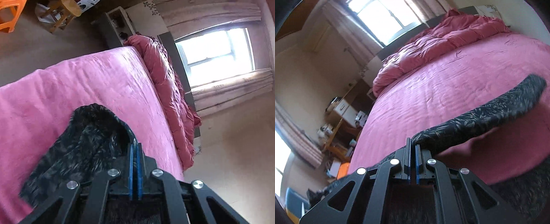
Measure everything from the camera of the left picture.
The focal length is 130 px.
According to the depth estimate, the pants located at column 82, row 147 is 0.5 ft from the camera.
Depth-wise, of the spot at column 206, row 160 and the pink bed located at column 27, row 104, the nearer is the pink bed located at column 27, row 104.
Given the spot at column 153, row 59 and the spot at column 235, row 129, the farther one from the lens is the spot at column 235, row 129.
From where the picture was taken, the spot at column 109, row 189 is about 0.2 ft away.
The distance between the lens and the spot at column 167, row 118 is 4.1 ft.
